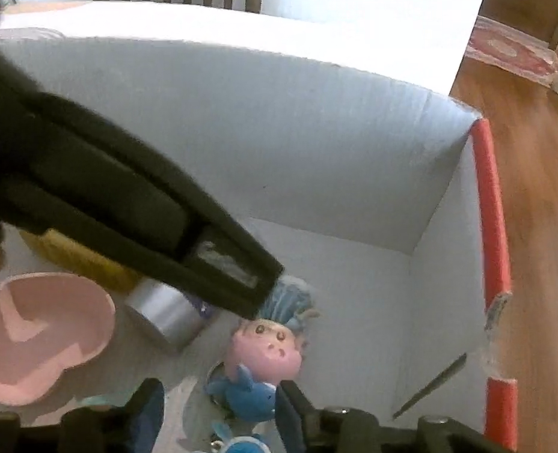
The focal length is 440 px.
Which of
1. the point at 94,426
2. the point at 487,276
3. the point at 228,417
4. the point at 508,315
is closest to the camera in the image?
the point at 94,426

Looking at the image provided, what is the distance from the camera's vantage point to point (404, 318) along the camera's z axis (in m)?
0.232

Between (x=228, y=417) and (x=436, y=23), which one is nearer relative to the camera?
(x=228, y=417)

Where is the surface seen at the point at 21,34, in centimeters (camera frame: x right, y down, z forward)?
(-27.0, -22.2, 40.0)

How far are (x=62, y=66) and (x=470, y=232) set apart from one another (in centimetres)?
20.5

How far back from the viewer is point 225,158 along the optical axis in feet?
0.772

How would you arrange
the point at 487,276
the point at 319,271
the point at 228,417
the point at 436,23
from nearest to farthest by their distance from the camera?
the point at 487,276 → the point at 228,417 → the point at 319,271 → the point at 436,23

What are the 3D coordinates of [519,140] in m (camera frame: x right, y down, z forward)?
(1.014, -0.386, 1.667)

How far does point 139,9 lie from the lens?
43.2 cm

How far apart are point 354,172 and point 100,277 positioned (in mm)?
139

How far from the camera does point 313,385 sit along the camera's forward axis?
0.677 ft

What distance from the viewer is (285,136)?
0.218m

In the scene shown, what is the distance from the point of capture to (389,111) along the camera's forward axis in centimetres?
19.4

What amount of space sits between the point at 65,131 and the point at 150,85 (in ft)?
0.502

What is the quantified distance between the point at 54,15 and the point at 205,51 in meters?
0.361

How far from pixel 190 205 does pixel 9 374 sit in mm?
162

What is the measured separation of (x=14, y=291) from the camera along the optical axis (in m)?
0.198

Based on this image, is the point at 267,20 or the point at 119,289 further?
the point at 267,20

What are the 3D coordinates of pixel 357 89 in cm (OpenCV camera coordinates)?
(3.6, -6.1, 19.1)

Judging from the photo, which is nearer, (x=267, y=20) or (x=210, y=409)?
(x=210, y=409)

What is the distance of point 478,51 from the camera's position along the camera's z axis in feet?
6.714

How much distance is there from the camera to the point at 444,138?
0.639 ft

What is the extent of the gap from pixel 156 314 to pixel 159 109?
0.104m
